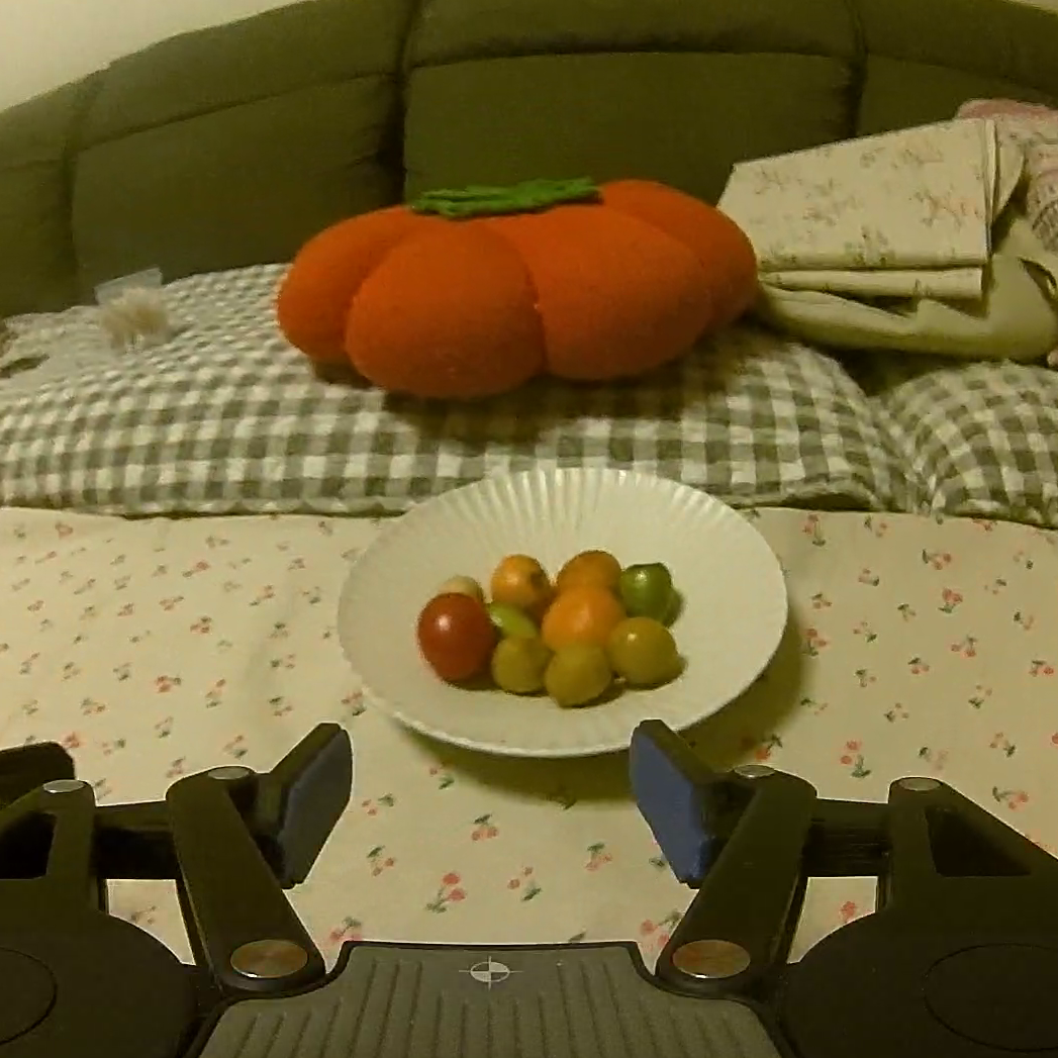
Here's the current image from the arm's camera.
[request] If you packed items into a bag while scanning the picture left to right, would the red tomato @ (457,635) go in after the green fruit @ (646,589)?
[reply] No.
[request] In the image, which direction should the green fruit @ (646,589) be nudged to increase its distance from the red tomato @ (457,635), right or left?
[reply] Right.
